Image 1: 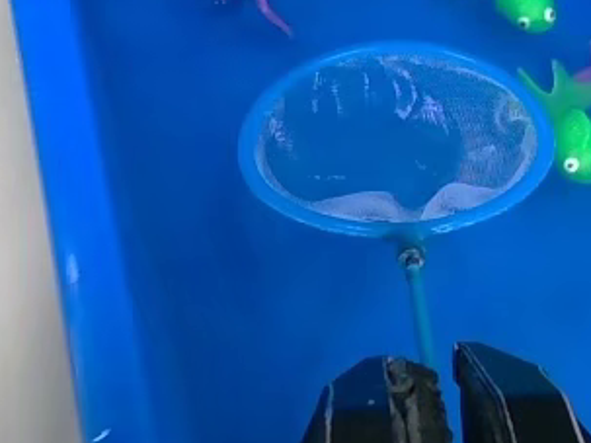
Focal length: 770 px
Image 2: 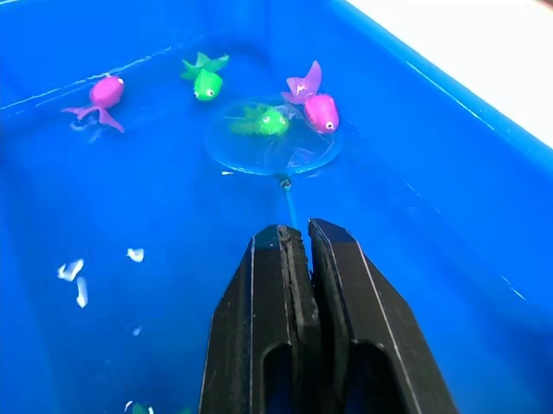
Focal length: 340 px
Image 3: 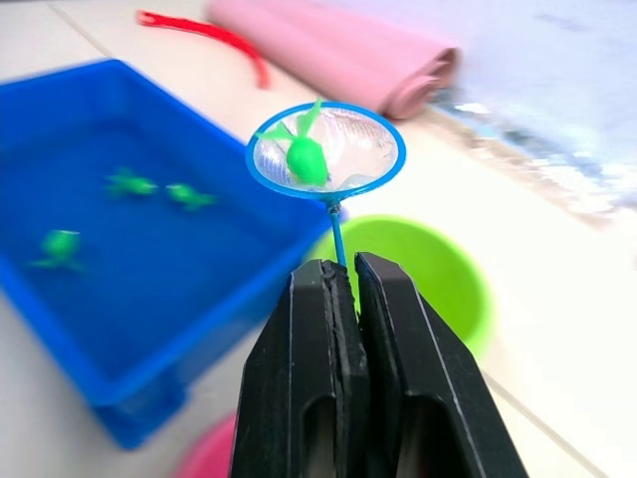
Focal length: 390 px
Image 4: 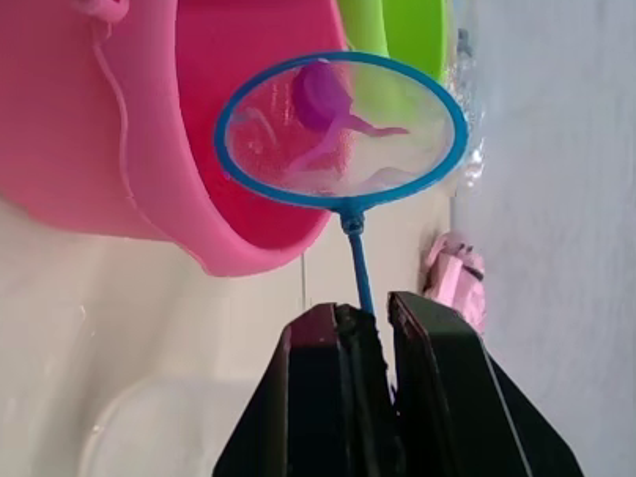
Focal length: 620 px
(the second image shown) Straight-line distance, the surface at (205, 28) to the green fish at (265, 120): 84 millimeters.
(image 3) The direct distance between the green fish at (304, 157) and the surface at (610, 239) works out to 421 millimeters.
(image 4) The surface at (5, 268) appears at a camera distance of 203 millimeters.
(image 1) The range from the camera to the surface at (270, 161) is 172 millimeters.
